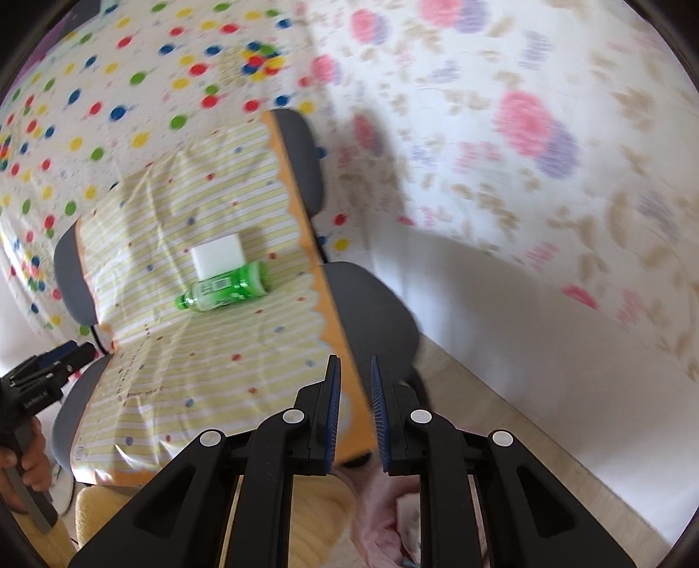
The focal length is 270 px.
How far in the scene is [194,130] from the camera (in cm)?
53.7

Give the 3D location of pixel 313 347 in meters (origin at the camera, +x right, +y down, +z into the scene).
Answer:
(-0.046, 0.061, 0.326)

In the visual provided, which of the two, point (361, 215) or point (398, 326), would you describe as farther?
point (361, 215)

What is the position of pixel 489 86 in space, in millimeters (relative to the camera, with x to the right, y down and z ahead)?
(216, -329, 284)

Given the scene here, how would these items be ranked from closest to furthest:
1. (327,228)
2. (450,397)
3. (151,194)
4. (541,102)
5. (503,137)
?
(541,102) → (503,137) → (151,194) → (450,397) → (327,228)

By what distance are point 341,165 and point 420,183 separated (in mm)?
341

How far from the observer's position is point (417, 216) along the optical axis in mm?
638

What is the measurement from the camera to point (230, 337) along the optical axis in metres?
0.40

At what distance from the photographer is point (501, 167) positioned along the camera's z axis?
0.36m

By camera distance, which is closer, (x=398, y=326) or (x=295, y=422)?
(x=295, y=422)

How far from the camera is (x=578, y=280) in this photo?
31.5 cm

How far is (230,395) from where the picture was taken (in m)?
0.29

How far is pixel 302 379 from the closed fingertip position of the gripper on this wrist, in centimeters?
17.5

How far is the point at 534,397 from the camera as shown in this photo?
502mm

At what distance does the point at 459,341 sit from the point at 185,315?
697mm

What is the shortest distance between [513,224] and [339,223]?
59.5cm

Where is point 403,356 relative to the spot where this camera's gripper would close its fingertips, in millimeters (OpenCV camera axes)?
(57, 29, 163)

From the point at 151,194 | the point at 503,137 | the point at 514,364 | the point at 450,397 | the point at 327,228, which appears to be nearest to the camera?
the point at 503,137

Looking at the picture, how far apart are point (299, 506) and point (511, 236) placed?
1.856 ft

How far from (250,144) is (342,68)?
1.291ft

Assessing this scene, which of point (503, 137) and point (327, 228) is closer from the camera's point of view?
point (503, 137)

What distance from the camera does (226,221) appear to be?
47.3 centimetres

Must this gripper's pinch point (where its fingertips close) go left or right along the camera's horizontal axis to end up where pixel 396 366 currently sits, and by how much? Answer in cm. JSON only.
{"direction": "right", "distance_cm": 4.7}

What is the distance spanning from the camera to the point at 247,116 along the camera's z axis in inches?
23.23

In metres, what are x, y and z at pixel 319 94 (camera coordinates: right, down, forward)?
(-0.097, -0.619, 0.653)

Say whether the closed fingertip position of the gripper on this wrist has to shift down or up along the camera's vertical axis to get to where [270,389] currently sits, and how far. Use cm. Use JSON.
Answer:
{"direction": "down", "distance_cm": 6.8}

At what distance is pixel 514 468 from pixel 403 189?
0.67 metres
